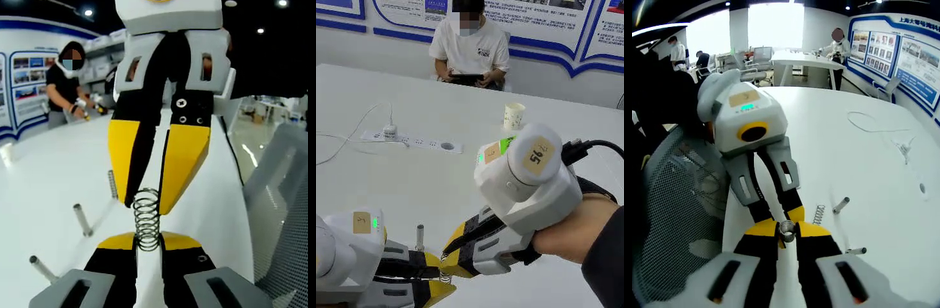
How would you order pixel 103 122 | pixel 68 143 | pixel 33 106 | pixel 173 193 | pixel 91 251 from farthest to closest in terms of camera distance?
pixel 33 106 > pixel 103 122 > pixel 68 143 > pixel 91 251 > pixel 173 193

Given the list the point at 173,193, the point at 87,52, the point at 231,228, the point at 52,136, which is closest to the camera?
the point at 173,193

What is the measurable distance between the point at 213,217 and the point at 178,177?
208 mm

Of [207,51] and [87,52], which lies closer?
[207,51]

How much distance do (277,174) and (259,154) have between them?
7.823 ft

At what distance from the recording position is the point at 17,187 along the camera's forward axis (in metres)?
0.316

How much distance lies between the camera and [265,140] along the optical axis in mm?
2760

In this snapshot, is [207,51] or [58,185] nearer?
[207,51]

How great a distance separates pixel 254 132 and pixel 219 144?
3458 millimetres

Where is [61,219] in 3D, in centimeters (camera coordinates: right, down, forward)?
(-16.4, 11.7, 23.4)

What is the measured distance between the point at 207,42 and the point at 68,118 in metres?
1.446

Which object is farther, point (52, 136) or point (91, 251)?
point (52, 136)

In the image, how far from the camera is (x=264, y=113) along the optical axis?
4.200 metres

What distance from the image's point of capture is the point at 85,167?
16.73 inches

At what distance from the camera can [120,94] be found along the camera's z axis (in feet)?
0.314

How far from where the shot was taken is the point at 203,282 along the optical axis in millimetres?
47

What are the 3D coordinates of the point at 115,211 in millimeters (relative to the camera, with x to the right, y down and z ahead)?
(-66, 101, 262)

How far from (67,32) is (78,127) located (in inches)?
98.23

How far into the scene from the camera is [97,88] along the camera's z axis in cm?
271.1

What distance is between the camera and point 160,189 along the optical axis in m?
0.081

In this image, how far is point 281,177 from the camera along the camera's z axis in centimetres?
21.9

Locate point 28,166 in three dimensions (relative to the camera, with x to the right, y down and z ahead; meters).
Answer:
(-0.445, 0.042, 0.440)

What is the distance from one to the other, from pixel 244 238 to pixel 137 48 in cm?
26.8
